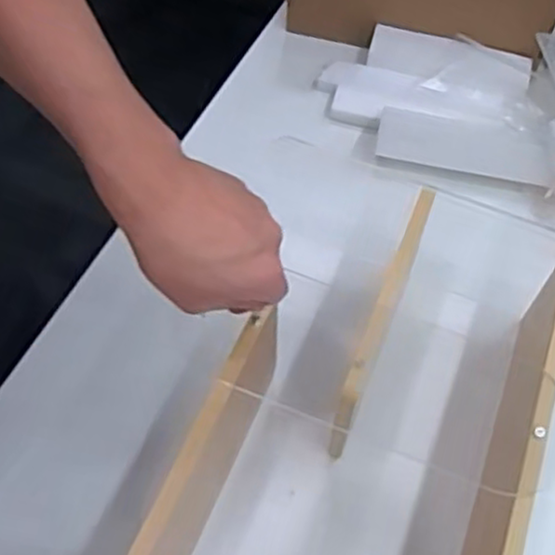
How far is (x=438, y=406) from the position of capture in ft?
2.10

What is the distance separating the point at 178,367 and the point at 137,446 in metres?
0.07

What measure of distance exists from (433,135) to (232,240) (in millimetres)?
410

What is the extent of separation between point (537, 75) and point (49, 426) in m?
0.62

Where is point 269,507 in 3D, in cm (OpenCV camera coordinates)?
(-0.3, 18.6, 60.8)

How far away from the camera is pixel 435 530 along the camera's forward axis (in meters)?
0.58

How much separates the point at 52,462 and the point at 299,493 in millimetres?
200

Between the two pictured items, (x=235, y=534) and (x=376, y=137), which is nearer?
(x=235, y=534)

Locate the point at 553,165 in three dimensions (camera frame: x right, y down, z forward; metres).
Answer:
(0.292, -0.119, 0.712)

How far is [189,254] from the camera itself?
1.353 ft

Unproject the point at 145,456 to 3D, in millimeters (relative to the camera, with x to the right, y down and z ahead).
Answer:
(-100, 139, 598)

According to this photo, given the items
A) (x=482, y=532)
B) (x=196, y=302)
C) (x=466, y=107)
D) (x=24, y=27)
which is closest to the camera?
(x=24, y=27)

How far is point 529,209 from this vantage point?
0.73 metres

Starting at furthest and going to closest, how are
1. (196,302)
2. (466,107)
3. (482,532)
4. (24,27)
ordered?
(466,107) > (482,532) > (196,302) > (24,27)

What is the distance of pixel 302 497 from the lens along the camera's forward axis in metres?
0.61

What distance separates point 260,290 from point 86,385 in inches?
10.27

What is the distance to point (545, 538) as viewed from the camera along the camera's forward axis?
0.59 metres

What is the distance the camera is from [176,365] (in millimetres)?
629

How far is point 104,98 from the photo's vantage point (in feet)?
1.20

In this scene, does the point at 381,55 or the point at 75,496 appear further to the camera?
the point at 381,55

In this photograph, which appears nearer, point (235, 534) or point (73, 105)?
point (73, 105)

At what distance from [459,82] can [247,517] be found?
514 millimetres

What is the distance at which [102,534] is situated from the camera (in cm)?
57.6
